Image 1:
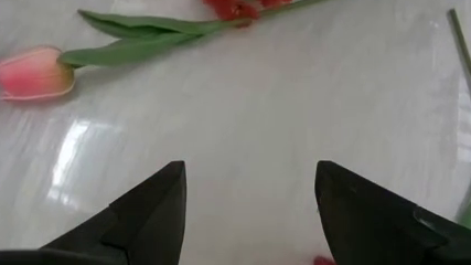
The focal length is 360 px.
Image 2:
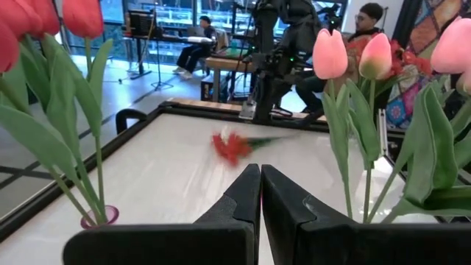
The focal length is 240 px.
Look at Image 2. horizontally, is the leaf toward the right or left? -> right
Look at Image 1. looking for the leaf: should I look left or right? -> left
